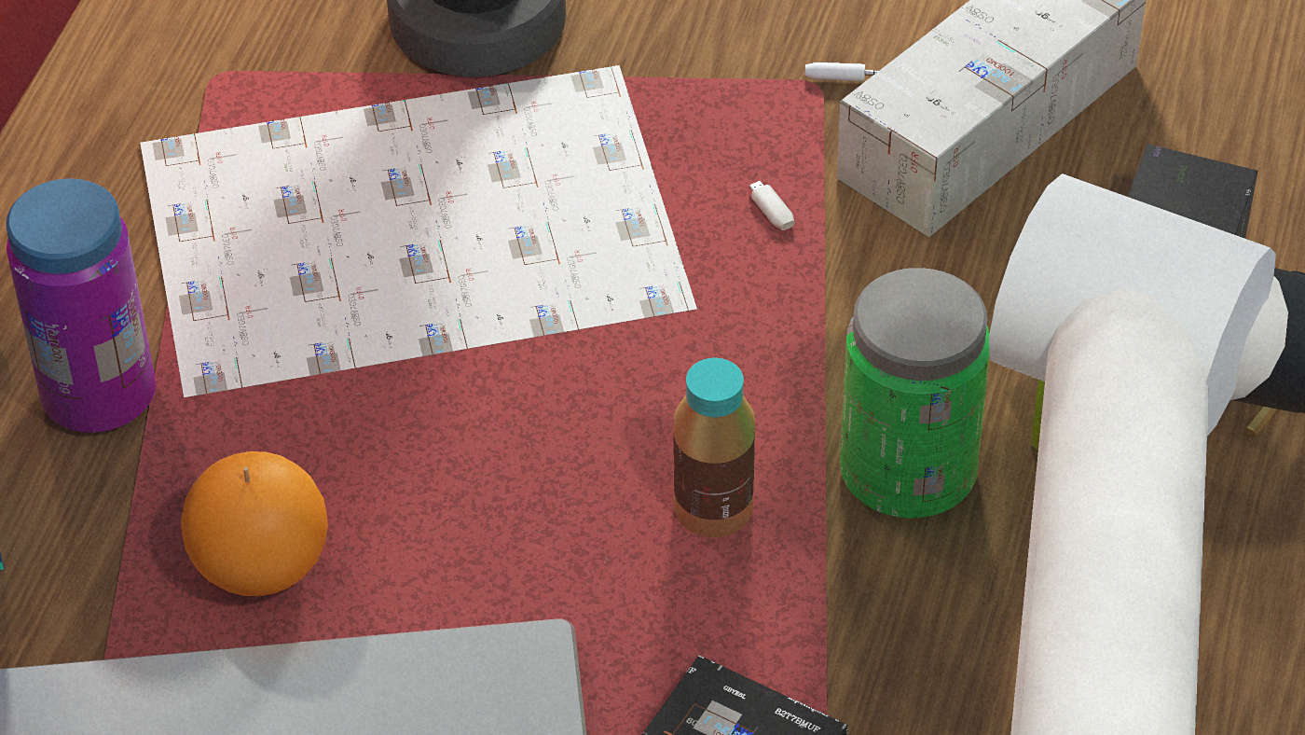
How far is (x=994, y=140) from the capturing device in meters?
1.896

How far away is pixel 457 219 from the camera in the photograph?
190.9 cm

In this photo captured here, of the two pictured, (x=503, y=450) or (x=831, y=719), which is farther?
(x=503, y=450)

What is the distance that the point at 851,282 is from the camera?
1.876m

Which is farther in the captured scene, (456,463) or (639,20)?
(639,20)

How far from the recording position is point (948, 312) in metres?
1.686

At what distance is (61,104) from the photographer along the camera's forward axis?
1.980 metres

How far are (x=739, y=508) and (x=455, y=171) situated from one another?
32.3 cm

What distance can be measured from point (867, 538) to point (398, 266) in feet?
1.094

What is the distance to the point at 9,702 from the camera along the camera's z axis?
1665 millimetres

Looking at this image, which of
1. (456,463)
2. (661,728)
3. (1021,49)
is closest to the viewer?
(661,728)

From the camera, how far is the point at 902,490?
1.734 m

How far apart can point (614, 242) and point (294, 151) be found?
20.9cm

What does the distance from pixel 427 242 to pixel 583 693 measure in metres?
0.340

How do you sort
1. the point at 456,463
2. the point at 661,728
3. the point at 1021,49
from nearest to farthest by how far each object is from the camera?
1. the point at 661,728
2. the point at 456,463
3. the point at 1021,49

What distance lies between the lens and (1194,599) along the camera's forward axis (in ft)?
4.199

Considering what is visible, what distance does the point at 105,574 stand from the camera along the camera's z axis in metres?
1.738

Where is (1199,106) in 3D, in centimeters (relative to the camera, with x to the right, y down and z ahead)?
(33.4, -15.9, 197.1)

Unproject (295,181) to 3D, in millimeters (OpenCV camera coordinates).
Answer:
(-214, -111, 1931)

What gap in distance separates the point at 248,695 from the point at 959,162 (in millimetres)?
526

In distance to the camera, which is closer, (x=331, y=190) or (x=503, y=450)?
(x=503, y=450)

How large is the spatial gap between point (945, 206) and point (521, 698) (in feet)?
1.392

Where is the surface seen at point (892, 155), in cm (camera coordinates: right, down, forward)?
(14.0, -12.3, 187.7)
